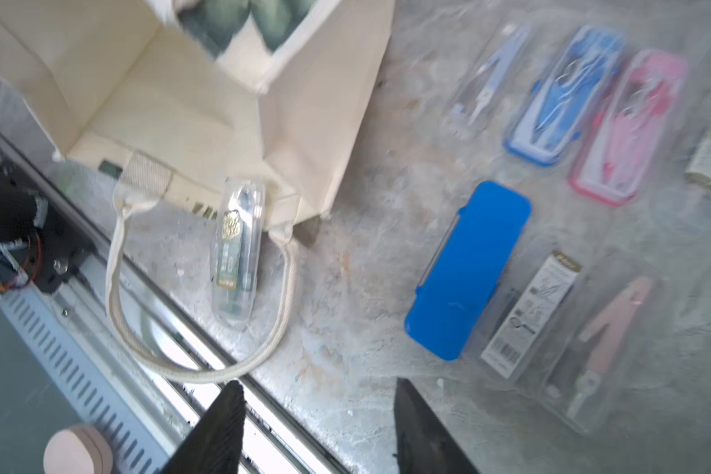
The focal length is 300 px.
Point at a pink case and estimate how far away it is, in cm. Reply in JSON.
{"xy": [628, 128], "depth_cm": 28.5}
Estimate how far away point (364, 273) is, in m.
0.300
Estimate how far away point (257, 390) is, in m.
0.286
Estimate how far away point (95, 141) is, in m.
0.281
